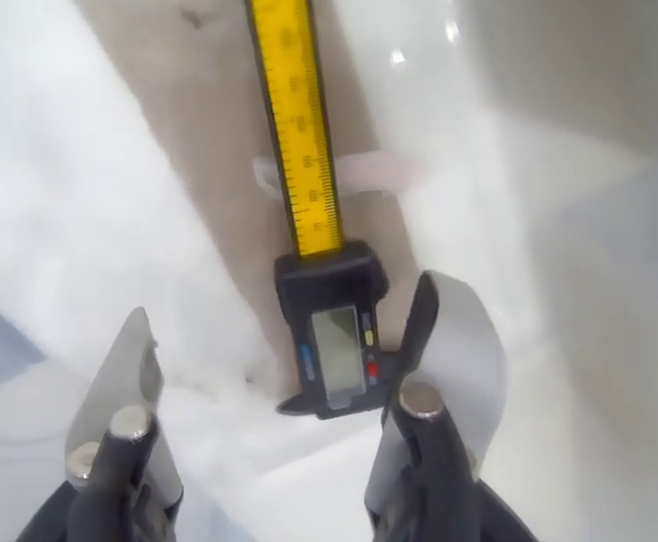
Would the point at (534,125) be farther from the viewpoint than the point at (554,446)?
a. Yes
b. No
=> b
Would the point at (475,224) be farther from the viewpoint than the point at (70,15)?
a. Yes
b. No
=> a
Would the point at (437,199) be farther from the viewpoint than the point at (511,350)?
a. No
b. Yes
=> a
